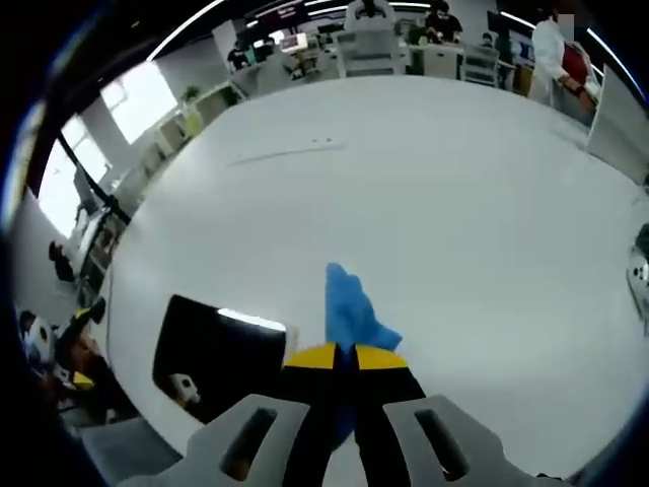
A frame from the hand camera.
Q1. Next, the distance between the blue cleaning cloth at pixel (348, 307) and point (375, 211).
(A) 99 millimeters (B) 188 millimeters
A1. B

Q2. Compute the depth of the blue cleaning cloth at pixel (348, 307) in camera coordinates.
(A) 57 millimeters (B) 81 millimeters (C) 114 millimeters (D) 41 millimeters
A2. C

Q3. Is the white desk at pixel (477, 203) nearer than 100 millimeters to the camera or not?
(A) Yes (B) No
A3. B

